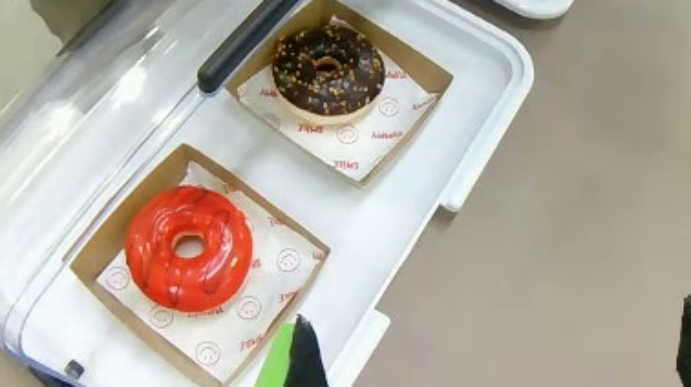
width across the chocolate donut near (326, 68) (mm): 89
camera depth of the chocolate donut near (326, 68) (mm): 528
